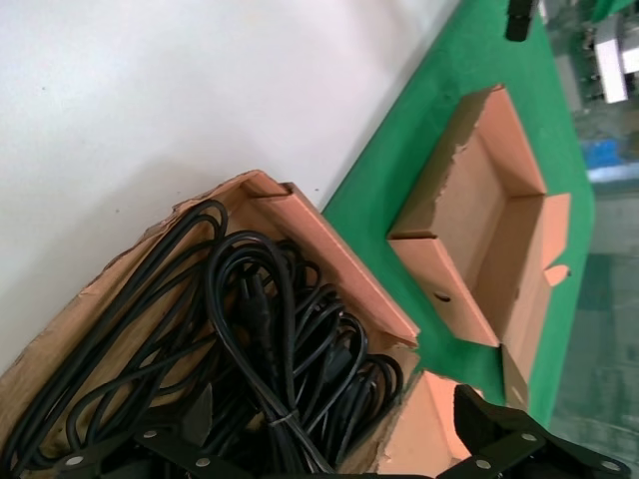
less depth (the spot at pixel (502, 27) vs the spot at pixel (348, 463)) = the spot at pixel (348, 463)
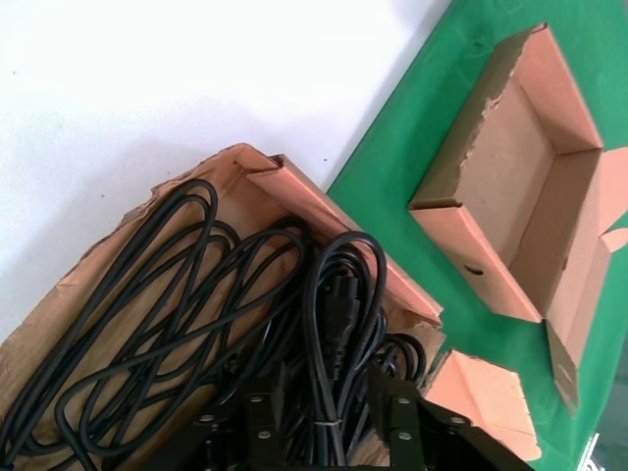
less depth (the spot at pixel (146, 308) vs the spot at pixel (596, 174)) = the spot at pixel (146, 308)
